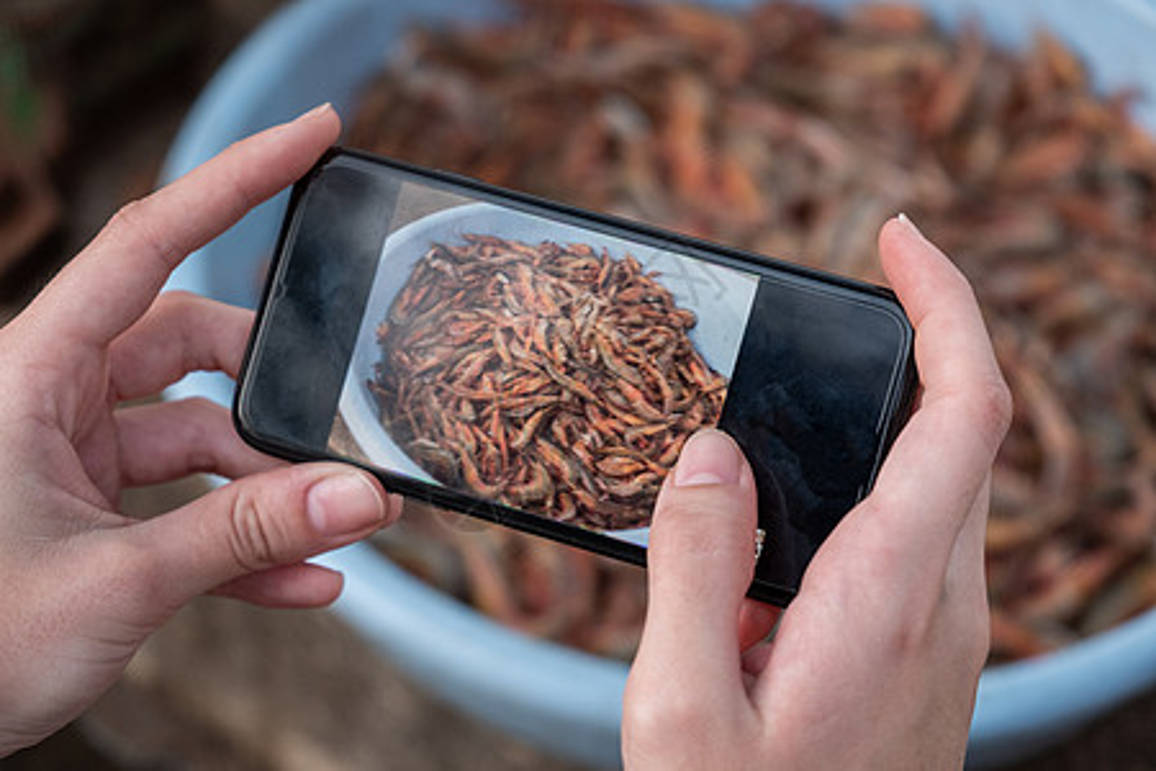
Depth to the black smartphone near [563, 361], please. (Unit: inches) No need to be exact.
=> 16 inches
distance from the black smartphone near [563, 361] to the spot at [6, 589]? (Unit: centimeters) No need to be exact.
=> 12 centimeters
